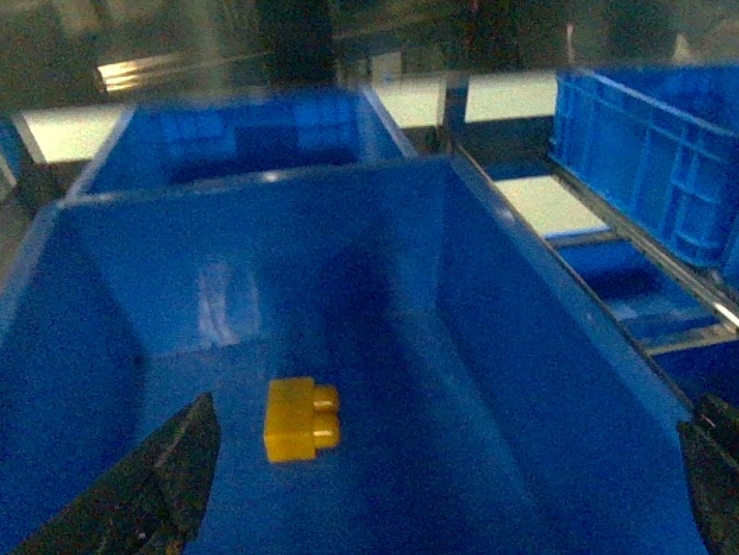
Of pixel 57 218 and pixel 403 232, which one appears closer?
pixel 57 218

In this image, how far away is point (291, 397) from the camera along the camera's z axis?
0.486 metres

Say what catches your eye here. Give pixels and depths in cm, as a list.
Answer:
- chunky yellow block (301, 418): 46.5 cm

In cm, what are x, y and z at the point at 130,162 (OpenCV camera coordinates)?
(-29.8, -14.3, 72.2)

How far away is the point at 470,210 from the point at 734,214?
35.0 centimetres

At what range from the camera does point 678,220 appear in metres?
0.691

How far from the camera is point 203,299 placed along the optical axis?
21.42 inches

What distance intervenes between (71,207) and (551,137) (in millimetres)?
795

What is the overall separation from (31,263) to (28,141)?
21.43 inches

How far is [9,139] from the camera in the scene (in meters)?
0.829

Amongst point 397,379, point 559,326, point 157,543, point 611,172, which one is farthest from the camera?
point 611,172

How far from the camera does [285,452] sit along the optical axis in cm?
45.9

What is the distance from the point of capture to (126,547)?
0.074 metres

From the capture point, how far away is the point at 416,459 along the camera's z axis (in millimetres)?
464

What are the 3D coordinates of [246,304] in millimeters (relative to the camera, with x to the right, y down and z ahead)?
(-120, 26, 555)

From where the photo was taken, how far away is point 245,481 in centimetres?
45.4

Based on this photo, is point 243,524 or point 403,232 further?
point 403,232

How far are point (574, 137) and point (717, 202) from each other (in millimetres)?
356
